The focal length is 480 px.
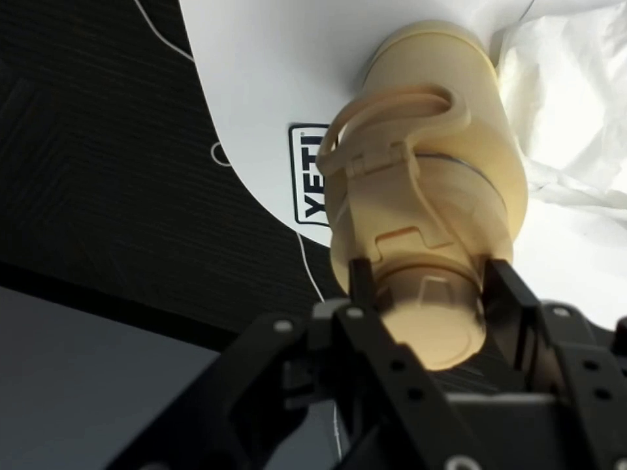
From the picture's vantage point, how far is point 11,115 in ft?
4.782

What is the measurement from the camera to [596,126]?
318 mm

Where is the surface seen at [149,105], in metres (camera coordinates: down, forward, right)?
(-0.359, 1.353, -0.452)

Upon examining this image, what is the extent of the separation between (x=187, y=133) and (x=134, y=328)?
0.751 m

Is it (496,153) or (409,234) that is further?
(496,153)

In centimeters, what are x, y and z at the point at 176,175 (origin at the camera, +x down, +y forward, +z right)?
(-18.0, 146.8, -41.2)

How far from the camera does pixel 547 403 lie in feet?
0.302

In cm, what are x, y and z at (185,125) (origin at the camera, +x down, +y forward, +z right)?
(-30.8, 136.8, -35.9)

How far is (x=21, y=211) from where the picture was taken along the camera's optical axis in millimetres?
1663

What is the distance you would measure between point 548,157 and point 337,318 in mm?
282

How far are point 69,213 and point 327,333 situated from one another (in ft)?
5.625

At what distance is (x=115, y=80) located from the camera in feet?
4.367

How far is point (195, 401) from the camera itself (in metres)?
0.094

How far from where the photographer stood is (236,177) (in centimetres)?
143.1

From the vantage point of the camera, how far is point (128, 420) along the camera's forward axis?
1451 millimetres

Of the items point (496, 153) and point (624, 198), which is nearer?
point (496, 153)

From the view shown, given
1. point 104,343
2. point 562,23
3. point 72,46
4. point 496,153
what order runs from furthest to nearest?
point 104,343
point 72,46
point 562,23
point 496,153

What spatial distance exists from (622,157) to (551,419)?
0.296m

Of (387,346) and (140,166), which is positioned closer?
(387,346)

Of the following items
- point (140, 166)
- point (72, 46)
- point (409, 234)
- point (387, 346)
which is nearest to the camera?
point (387, 346)

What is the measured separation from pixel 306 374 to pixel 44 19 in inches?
57.76

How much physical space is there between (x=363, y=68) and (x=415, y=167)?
0.232m

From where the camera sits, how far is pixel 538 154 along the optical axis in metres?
0.339
